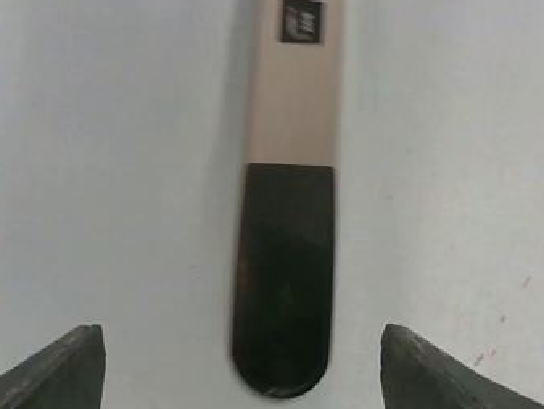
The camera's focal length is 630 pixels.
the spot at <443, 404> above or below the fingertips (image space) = below
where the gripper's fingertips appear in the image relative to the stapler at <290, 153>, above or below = below
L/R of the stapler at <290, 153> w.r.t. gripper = right
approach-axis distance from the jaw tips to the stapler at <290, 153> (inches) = 2.1
